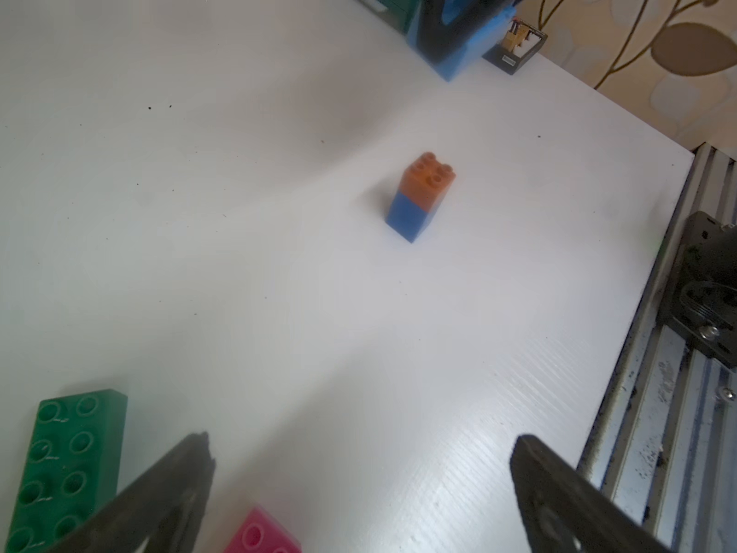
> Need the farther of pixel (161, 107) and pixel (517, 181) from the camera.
pixel (517, 181)
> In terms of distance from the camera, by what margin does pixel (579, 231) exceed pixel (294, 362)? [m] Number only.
0.121
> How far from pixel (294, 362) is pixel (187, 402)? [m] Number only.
0.064
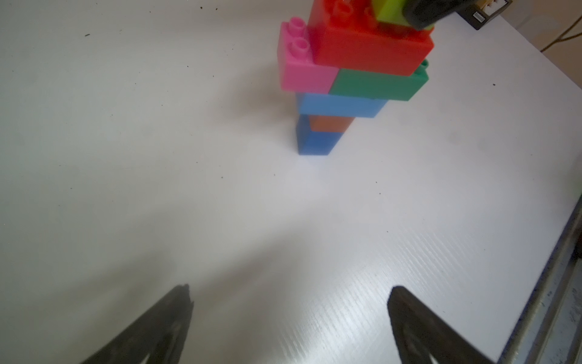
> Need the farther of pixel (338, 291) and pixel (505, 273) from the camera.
pixel (505, 273)
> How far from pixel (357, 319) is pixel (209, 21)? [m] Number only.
0.317
